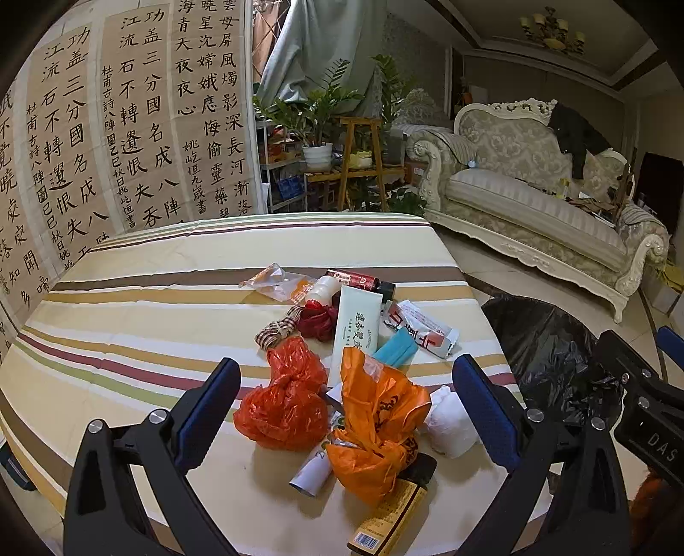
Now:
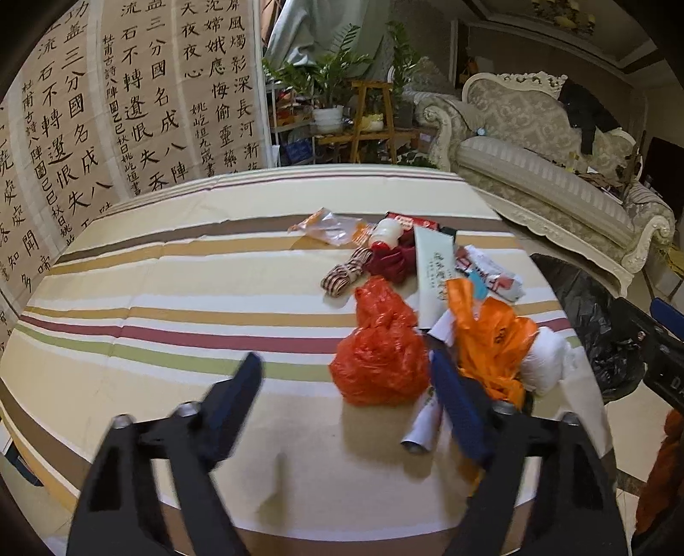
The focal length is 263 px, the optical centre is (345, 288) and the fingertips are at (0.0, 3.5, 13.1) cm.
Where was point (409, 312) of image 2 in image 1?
[319, 371]
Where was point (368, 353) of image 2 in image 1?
[258, 408]
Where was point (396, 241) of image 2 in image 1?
[330, 299]
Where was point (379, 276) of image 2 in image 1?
[298, 337]
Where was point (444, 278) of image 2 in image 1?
[361, 339]
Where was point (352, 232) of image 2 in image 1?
[291, 290]
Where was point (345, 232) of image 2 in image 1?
[287, 289]
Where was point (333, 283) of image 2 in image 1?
[264, 339]
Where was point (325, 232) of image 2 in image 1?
[273, 287]
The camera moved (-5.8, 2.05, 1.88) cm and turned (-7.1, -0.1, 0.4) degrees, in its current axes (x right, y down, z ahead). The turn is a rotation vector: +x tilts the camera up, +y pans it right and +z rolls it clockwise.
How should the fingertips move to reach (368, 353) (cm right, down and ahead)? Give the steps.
In image 1: (258, 408)
Lens distortion: too large to triangulate
Depth by eye ≈ 11.8 cm
Right of the camera = (x - centre x) × depth / focal length = (368 - 345) × 11.8 / 263 = 1.0 cm
Down from the camera = (y - centre y) × depth / focal length = (353 - 288) × 11.8 / 263 = 2.9 cm
Offset = (right, down, depth) - fingertips = (1.0, 2.9, 11.8) - (0.0, 3.5, 13.1) = (1.0, -0.6, -1.3) cm
Would closing now pinch that exact spot? yes
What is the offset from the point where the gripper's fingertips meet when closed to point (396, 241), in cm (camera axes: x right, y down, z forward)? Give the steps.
In image 1: (330, 299)
Lens distortion: small
Without the rotation = (330, 299) rotated by (7.1, 0.1, -0.4) degrees = (330, 266)
Disparity in x = 330 - 396 = -66 px
Pixels from centre = 330 - 345 = -15 px
Depth = (focal length × move right - pixels from centre × move ahead) / disparity = (263 × (-5.8) - (-15) × 1.88) / (-66) = (-1525.4 - (-28.2)) / (-66) = -1497.2 / (-66) = 22.7 cm
Right of the camera = (x - centre x) × depth / focal length = (396 - 345) × 22.7 / 263 = 4.4 cm
Down from the camera = (y - centre y) × depth / focal length = (241 - 288) × 22.7 / 263 = -4.1 cm
Offset = (right, down, depth) - fingertips = (4.4, -4.1, 22.7) - (0.0, 3.5, 13.1) = (4.4, -7.6, 9.6) cm
Would closing now pinch that exact spot? no
